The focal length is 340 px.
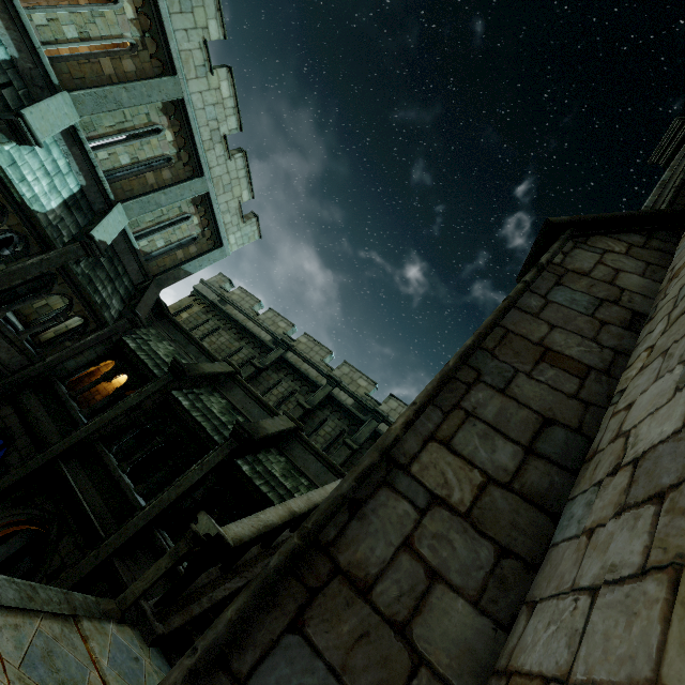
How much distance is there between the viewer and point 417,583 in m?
1.77

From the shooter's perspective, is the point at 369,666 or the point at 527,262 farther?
the point at 527,262

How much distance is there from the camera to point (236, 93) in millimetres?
12898

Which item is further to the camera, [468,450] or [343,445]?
[343,445]

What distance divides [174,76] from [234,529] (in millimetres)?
13552

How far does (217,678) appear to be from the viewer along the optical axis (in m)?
1.53

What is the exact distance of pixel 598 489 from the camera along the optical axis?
1.77 m

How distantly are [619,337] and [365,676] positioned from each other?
10.3 feet

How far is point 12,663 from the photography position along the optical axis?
2.21 m

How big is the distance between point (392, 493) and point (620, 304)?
2945 millimetres

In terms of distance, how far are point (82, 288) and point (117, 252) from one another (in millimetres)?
2212

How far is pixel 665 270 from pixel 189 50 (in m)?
14.3

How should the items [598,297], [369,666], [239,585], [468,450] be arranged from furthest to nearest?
[239,585] > [598,297] > [468,450] > [369,666]

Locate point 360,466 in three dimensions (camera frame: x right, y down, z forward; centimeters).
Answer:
(11, 77, 213)

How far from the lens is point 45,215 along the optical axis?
9.67 metres

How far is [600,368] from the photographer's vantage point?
2.75 m

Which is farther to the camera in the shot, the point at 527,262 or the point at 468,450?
the point at 527,262

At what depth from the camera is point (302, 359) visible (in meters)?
17.9

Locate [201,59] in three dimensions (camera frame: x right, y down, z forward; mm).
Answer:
(-4745, -9544, 11547)

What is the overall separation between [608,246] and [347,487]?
162 inches

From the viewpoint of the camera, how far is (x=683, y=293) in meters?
2.54

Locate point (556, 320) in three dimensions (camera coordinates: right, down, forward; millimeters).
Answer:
(1948, -200, 3125)

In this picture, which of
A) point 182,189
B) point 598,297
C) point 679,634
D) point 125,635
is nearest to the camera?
point 679,634
